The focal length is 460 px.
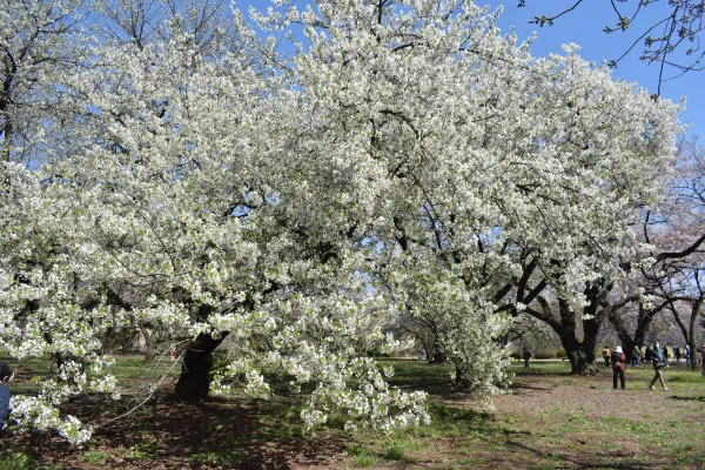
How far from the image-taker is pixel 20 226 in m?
7.75

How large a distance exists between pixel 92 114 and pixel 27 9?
3.52m

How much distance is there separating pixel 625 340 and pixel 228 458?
92.8 ft

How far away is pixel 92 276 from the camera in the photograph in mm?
7043

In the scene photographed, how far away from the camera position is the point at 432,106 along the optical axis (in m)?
9.03

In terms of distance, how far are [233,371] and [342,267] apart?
228 cm

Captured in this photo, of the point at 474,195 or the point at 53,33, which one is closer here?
the point at 474,195

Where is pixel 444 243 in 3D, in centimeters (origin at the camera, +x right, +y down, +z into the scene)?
(236, 23, 1187)

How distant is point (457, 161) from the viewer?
8.43 metres

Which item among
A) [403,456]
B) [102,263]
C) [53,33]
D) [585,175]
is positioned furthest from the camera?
[53,33]

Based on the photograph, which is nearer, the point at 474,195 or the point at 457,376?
the point at 474,195

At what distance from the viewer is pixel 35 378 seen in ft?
19.9

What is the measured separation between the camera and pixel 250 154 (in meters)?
9.31

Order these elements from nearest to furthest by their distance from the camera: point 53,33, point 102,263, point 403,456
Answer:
point 102,263
point 403,456
point 53,33

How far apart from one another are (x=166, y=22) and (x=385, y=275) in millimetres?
14242

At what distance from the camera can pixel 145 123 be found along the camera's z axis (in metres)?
12.4

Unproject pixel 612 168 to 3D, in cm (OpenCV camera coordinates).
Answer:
(879, -224, 1562)

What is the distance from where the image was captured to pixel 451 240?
10.6m

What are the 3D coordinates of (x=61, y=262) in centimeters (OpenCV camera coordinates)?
(-456, 43, 726)

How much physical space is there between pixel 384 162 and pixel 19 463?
24.2ft

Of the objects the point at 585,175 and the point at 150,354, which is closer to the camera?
the point at 150,354

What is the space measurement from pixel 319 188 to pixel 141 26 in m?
14.2

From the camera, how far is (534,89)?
15414mm
